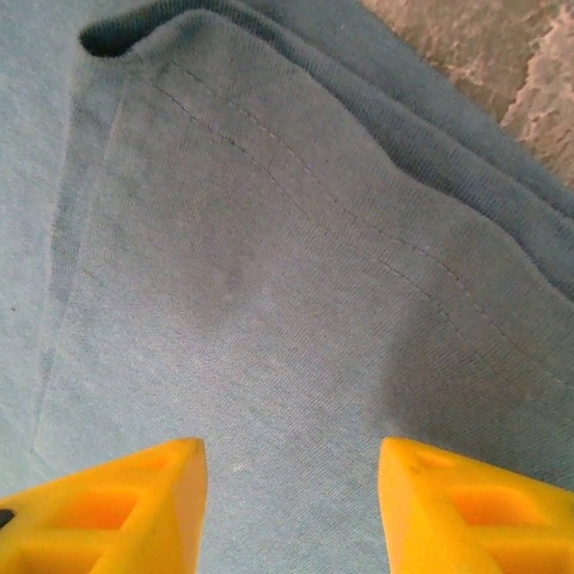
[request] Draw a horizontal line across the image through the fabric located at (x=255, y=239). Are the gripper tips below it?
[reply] Yes
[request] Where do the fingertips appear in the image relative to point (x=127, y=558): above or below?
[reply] Above
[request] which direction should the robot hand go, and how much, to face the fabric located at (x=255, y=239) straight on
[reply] Left by 0.8 cm; up by 3.6 cm
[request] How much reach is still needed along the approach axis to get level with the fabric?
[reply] 2.7 cm
